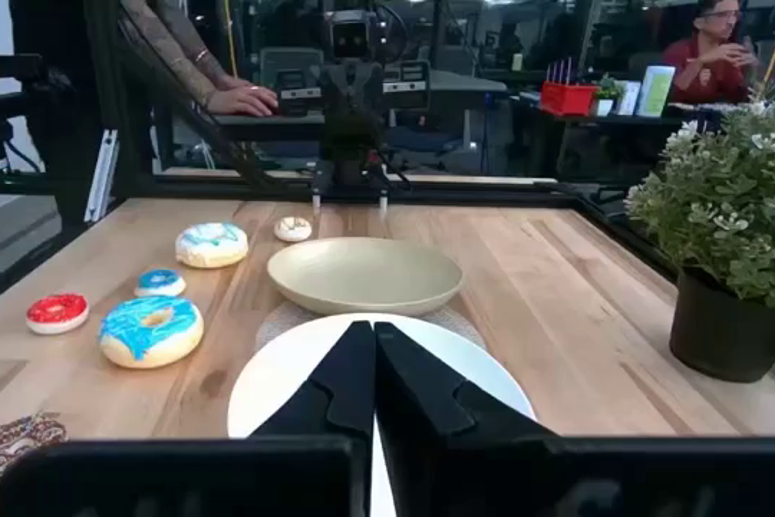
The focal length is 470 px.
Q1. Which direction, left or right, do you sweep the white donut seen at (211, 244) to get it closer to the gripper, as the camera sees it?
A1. right

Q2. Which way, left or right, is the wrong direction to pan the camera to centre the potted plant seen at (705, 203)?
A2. left

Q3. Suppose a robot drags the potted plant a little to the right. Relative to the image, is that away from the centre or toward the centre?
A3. away from the centre

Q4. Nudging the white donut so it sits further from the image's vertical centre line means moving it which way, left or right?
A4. left

